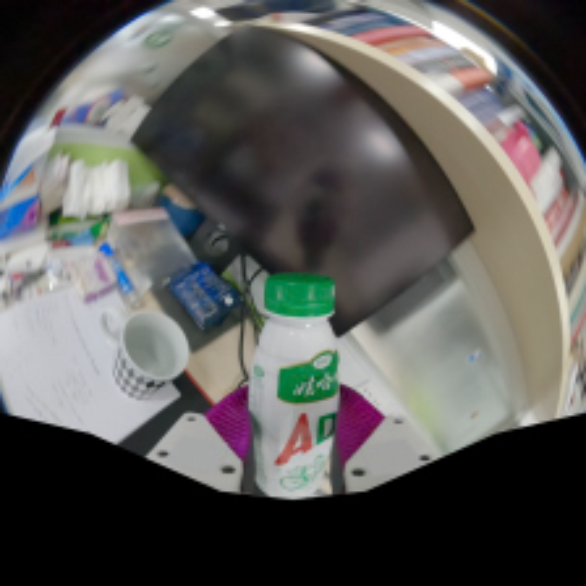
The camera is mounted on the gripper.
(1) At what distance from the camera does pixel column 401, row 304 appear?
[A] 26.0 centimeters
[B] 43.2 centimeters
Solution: B
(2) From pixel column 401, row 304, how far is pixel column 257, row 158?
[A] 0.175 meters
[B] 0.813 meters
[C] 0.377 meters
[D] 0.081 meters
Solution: C
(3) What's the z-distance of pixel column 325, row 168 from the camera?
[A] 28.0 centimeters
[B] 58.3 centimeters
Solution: A
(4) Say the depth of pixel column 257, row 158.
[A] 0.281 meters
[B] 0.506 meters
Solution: A
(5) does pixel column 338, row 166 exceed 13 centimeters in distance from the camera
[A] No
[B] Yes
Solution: B
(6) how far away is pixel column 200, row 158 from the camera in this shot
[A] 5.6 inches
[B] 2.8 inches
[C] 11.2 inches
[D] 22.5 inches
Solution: C
